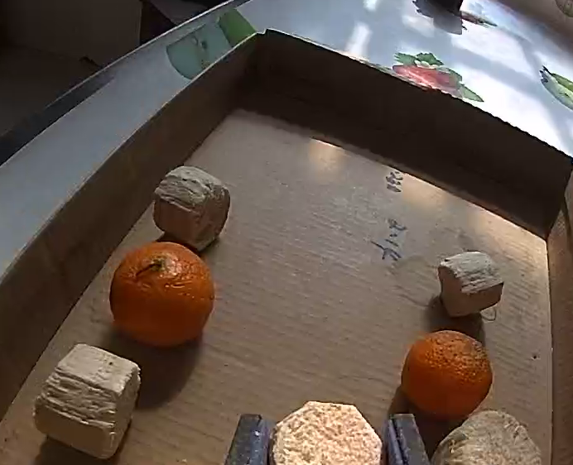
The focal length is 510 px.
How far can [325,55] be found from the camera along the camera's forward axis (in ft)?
0.922

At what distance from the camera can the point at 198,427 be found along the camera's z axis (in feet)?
0.500

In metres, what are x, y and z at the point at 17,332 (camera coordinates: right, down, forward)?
(-0.087, 0.029, 0.146)

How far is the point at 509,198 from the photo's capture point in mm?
279

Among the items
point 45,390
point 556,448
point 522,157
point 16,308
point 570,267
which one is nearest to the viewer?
point 45,390

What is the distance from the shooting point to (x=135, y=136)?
19.6cm

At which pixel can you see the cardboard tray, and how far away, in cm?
(570, 203), 25.4 cm

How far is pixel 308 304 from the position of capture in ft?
0.643

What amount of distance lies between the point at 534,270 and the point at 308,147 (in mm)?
135

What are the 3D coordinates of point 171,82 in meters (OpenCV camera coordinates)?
(-0.063, -0.082, 0.265)

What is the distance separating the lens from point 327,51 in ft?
0.918

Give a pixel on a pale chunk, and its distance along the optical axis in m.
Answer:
(326,459), 0.106 m

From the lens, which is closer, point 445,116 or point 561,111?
point 445,116

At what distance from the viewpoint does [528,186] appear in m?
0.280

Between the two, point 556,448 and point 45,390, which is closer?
point 45,390

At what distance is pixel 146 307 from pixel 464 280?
120 mm

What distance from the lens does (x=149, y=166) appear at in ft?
0.694

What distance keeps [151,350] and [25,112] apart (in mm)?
1603
